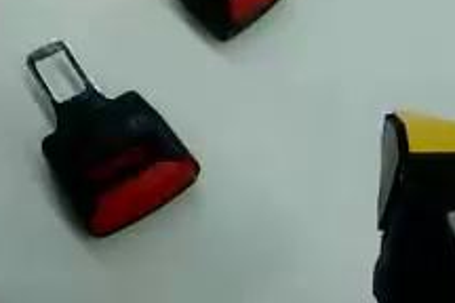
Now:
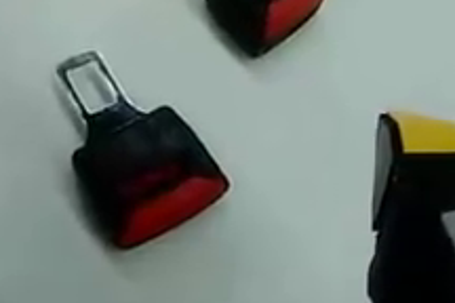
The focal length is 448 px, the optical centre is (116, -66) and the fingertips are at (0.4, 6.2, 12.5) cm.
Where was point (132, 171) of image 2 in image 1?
[101, 156]
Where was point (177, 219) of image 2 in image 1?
[151, 206]
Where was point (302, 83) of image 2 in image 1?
[273, 63]
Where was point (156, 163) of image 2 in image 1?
[124, 148]
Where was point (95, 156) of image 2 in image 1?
[65, 143]
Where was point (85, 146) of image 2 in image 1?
[54, 133]
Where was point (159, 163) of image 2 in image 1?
[126, 148]
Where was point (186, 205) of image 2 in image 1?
[157, 190]
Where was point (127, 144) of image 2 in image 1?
[95, 130]
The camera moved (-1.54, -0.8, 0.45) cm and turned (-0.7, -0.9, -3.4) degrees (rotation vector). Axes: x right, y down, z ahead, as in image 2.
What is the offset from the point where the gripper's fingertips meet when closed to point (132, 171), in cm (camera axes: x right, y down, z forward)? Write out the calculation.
Match in image 1: (101, 156)
Lens distortion: too large to triangulate
Estimated depth: about 15.6 cm
Right of the camera: about 0.6 cm
Down from the camera: about 9.2 cm
From the fingertips = (right, down, depth) - fingertips = (0.6, 9.2, 15.6) - (0.4, 6.2, 12.5) = (0.2, 3.0, 3.1) cm
Between the fingers? no
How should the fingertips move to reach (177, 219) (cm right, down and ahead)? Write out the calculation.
Match in image 1: (151, 206)
Lens distortion: too large to triangulate
Estimated depth: about 15.4 cm
Right of the camera: about 2.5 cm
Down from the camera: about 11.6 cm
From the fingertips = (right, down, depth) - fingertips = (2.5, 11.6, 15.4) - (0.4, 6.2, 12.5) = (2.1, 5.4, 2.9) cm
Between the fingers? no
